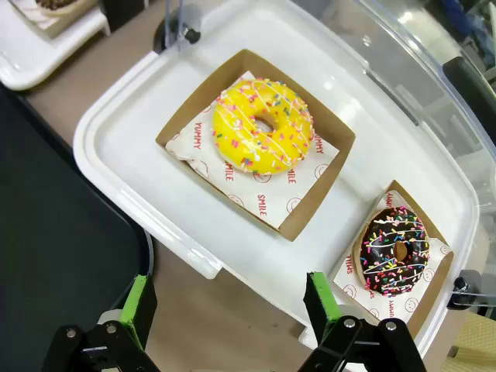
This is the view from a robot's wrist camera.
Input: open gripper how much for the yellow donut @ x=253, y=150?
Output: 3.5in.
Input: Please report the distance between the lens and the sprinkled chocolate donut @ x=391, y=274.
Output: 9.3in.
Input: Please estimate how far the sprinkled chocolate donut @ x=391, y=274 lies from the yellow donut @ x=253, y=150.
Output: 6.9in.
